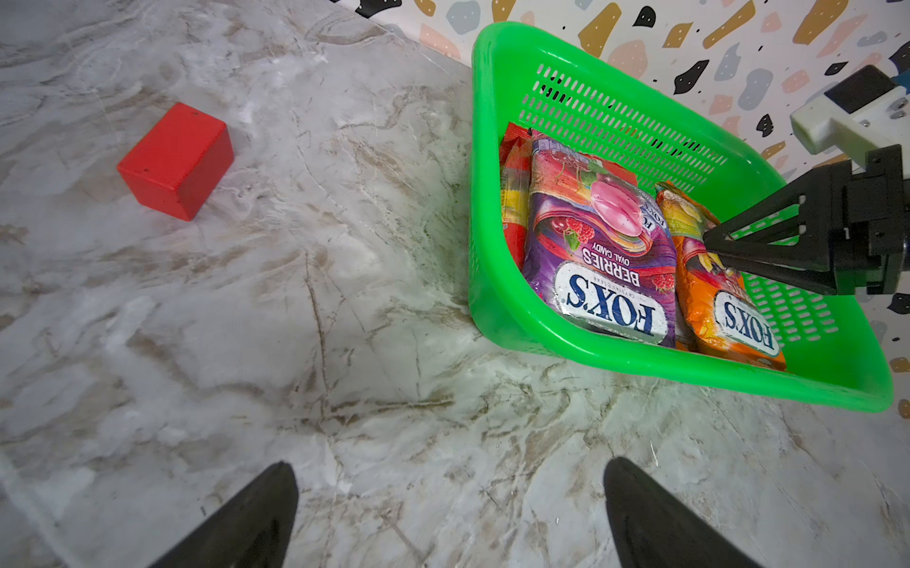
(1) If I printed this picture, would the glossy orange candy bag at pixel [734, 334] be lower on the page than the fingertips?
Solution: No.
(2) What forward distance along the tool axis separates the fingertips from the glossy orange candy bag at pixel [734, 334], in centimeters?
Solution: 12.7 centimeters.
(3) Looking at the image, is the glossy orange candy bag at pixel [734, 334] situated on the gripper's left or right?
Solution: right
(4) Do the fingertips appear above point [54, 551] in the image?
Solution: Yes.
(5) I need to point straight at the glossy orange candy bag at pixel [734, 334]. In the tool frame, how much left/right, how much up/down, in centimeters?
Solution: Right by 20.1 centimeters; down by 3.6 centimeters.
